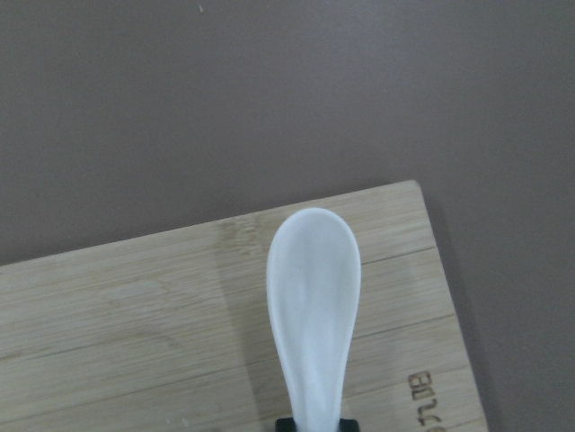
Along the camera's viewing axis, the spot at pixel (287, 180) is 8.1 inches out.
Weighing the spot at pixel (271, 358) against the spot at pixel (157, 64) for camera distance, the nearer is the spot at pixel (271, 358).
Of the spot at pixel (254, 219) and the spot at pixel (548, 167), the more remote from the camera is the spot at pixel (548, 167).
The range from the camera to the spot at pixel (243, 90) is 8.5 inches.
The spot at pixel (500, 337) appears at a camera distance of 7.8 inches.
